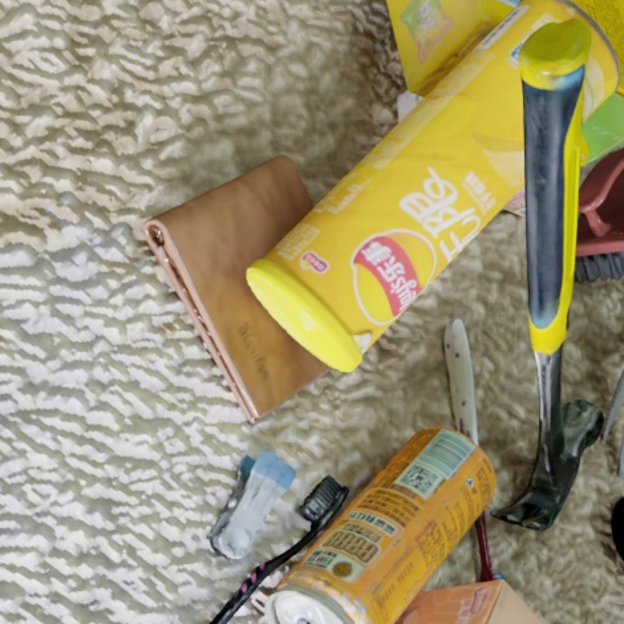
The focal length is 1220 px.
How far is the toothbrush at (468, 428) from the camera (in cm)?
73.7
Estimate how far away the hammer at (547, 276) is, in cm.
65.9
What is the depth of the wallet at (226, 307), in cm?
64.0
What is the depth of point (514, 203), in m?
0.75
